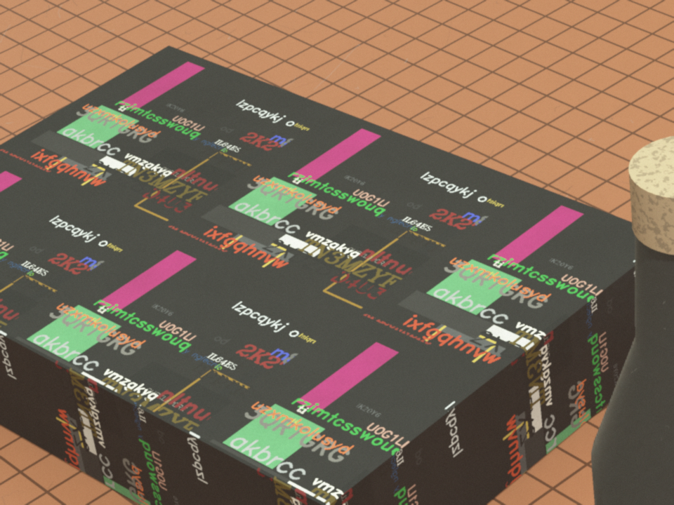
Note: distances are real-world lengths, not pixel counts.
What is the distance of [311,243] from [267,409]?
10.2 centimetres

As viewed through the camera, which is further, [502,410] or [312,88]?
[312,88]

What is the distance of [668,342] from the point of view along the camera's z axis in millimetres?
591

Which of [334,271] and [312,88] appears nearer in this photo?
[334,271]

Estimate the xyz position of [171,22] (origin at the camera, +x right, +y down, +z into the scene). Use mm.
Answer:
(-84, -116, 1168)

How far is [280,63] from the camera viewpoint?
1.12 meters

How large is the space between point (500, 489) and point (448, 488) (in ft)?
0.11

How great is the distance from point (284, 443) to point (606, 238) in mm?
159

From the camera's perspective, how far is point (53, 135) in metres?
0.98

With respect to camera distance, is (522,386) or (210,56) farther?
(210,56)

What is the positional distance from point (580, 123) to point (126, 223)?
0.765ft

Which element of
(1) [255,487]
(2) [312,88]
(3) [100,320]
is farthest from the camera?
(2) [312,88]

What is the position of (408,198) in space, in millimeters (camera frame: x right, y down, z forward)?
(28, -21, 908)

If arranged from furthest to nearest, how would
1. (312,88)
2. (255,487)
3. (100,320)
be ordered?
(312,88), (100,320), (255,487)

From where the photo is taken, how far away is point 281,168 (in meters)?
0.94

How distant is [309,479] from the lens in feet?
2.54

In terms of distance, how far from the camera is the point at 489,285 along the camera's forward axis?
2.798ft

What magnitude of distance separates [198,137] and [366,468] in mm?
238

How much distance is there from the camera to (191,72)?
101.3 centimetres

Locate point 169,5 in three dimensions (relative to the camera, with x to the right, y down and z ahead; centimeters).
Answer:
(-8.6, -12.7, 118.4)

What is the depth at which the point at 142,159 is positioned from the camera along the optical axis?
957mm

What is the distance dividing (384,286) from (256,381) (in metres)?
0.07

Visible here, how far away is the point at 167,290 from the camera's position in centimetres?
87.6
